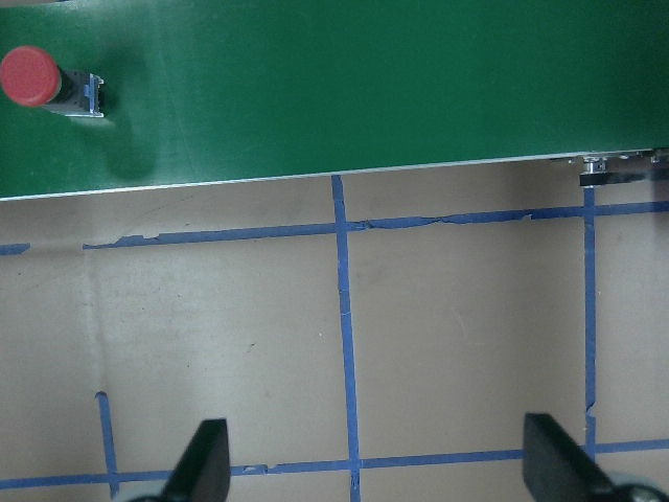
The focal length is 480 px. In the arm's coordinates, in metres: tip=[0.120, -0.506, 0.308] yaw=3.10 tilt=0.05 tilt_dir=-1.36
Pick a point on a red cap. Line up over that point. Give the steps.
Red cap: at (28, 72)
Spot straight below the gripper: (354, 298)
Gap right in the image ≈ -0.208 m
Gap up in the image ≈ 0.171 m
Image right, in the arm's axes = (cos(yaw), sin(yaw)) = (cos(3.10), sin(3.10)) = (-0.999, 0.042)
Image up, in the arm's axes = (-sin(yaw), cos(yaw)) = (-0.042, -0.999)
Move = gap right × image right + gap up × image up = -0.208 × (-0.999, 0.042) + 0.171 × (-0.042, -0.999) = (0.201, -0.180) m
Target = tip + move = (0.120, -0.506) + (0.201, -0.180) = (0.321, -0.686) m
Length of the move = √(0.201² + (-0.180)²) = 0.270 m
Lined up before the move (within 0.02 m)? 0.270 ≥ 0.02, so no
